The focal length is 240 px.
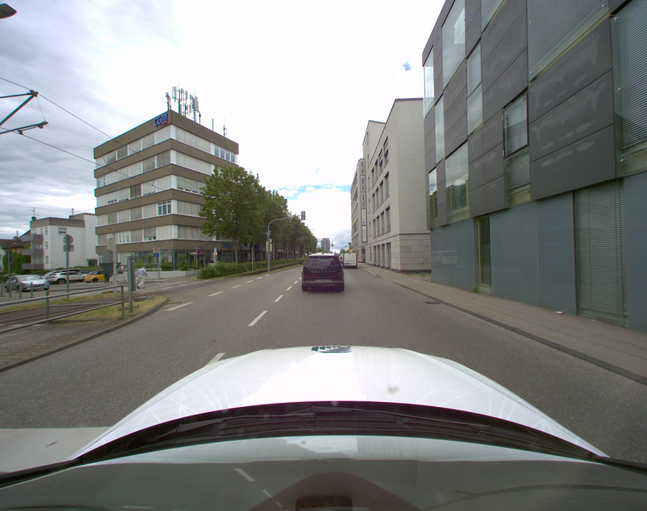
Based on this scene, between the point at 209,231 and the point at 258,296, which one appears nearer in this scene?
the point at 258,296

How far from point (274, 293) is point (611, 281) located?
9.87 m

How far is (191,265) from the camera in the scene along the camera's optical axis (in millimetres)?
28855

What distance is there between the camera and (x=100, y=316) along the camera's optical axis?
6.84 m

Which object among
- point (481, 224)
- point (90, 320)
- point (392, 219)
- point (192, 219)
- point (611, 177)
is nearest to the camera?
point (611, 177)

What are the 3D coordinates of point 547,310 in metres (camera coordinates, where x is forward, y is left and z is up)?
(6.21, -5.62, -1.43)

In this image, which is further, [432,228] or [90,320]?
[432,228]

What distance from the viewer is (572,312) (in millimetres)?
5813

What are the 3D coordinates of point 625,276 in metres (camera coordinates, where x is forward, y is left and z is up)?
(4.74, -5.83, -0.44)

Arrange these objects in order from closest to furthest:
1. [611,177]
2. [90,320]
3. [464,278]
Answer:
1. [611,177]
2. [90,320]
3. [464,278]

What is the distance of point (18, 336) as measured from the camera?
18.6ft

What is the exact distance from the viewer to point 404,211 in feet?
66.9

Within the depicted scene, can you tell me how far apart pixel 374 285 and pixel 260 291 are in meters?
5.96

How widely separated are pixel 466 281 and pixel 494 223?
2.99 metres

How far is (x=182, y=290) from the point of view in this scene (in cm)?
1344

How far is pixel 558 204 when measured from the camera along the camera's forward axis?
609 cm

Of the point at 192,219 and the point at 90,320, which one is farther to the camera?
the point at 192,219

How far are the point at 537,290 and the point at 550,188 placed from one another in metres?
2.75

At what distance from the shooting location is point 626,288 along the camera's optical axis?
471 centimetres

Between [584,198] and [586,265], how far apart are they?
1.52 metres

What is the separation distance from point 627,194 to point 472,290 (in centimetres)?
583

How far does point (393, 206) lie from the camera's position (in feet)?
72.5

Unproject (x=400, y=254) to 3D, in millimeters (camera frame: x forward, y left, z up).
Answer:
(20346, -6055, -9)
